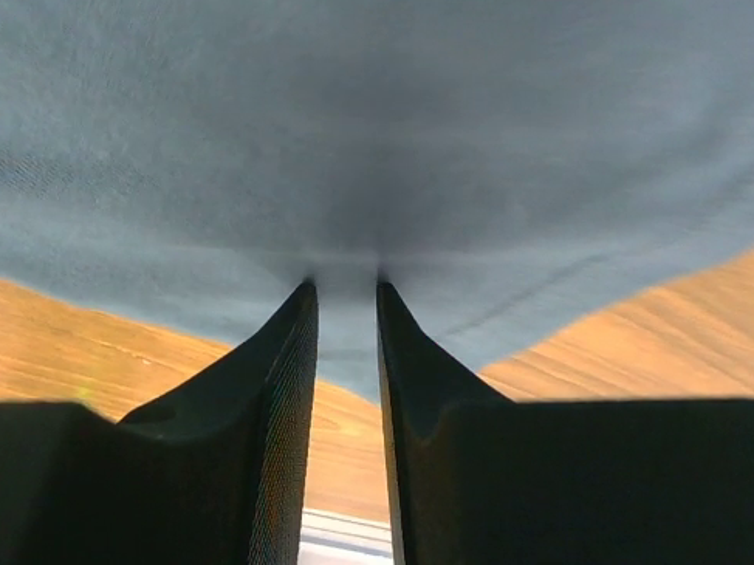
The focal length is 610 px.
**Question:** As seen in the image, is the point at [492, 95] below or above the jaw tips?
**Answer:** above

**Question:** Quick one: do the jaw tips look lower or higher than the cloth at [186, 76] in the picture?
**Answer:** lower

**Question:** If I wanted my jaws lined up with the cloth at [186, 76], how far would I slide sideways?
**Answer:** left 0.9 in

